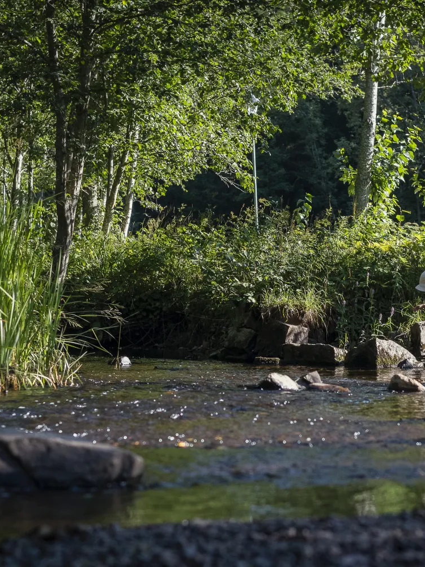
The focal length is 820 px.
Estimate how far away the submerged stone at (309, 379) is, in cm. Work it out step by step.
Edges: (296, 382), (320, 376)
Actual size ≈ 25.9 cm
Size in pixels = √((320 − 296)² + (382 − 376)²) = 25 px
Depth = focal length × actual size / size in pixels = 820 × 25.9 / 25 = 849.5 cm
